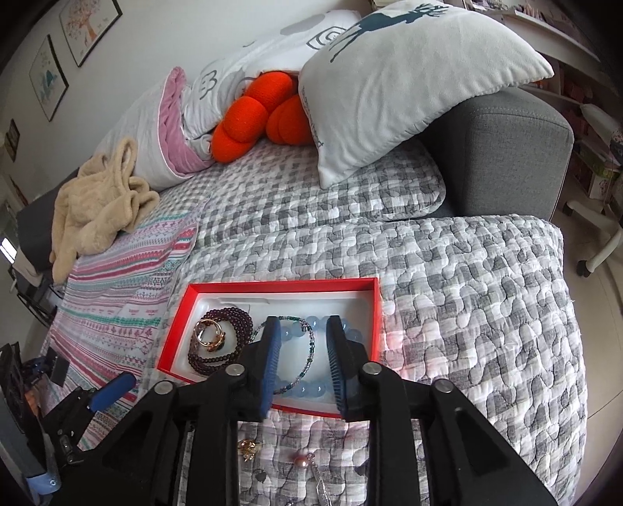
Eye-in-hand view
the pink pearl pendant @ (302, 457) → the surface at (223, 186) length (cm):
55
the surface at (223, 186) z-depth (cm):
53
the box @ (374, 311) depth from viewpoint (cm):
14
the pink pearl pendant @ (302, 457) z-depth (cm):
14
